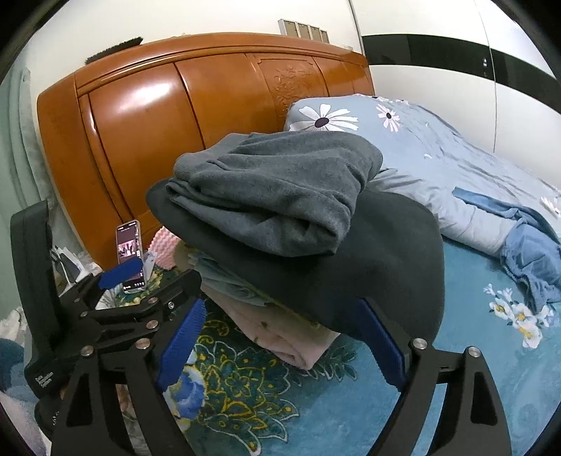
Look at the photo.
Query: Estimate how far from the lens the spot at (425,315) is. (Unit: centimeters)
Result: 13.2 cm
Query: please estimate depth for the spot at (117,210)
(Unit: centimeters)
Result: 42.0 cm
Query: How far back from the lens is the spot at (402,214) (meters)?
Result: 0.202 m
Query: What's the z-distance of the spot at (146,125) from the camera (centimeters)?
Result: 40.1 cm
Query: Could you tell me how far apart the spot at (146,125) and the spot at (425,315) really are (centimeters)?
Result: 62.6 cm
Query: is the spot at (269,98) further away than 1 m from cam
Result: no
